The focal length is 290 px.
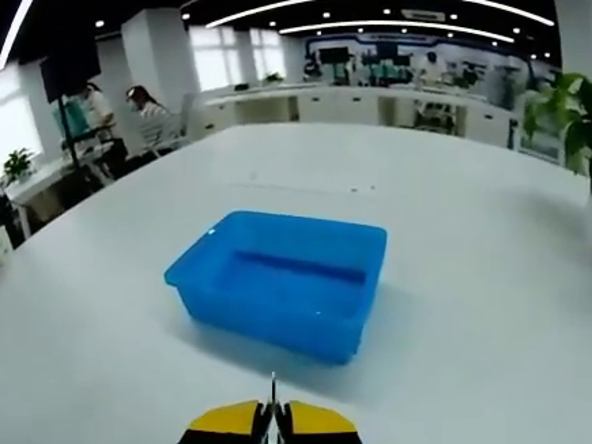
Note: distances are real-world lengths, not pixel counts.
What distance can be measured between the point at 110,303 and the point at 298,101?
264.9 cm

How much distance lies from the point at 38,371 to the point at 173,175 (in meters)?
0.55

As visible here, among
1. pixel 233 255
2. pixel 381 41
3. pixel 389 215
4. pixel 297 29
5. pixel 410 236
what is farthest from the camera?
pixel 297 29

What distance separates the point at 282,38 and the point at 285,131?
5.76m

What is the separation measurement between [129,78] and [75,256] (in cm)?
458.4

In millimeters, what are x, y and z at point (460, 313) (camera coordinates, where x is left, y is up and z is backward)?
(-152, -77, -222)

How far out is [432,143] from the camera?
2.354ft

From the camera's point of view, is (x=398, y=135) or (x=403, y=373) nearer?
(x=403, y=373)

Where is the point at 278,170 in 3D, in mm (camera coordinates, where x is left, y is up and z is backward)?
(34, 103, -571)

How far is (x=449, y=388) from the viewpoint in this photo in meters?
0.16

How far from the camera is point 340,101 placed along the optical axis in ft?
7.85

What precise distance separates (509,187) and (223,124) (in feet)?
10.18

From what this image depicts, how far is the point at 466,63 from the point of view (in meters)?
3.73

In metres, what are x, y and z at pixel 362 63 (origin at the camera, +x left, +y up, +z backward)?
(-1.264, 2.953, -4.653)

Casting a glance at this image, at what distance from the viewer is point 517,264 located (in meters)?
0.27

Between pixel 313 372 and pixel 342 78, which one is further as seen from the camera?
pixel 342 78

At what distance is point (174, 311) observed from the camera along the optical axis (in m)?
0.25

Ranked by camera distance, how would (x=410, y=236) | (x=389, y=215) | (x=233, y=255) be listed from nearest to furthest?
(x=233, y=255), (x=410, y=236), (x=389, y=215)

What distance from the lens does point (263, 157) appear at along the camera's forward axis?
67.5 centimetres

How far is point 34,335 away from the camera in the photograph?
0.720 feet

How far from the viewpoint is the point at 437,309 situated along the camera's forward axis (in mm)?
230

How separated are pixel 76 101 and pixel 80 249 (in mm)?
1523
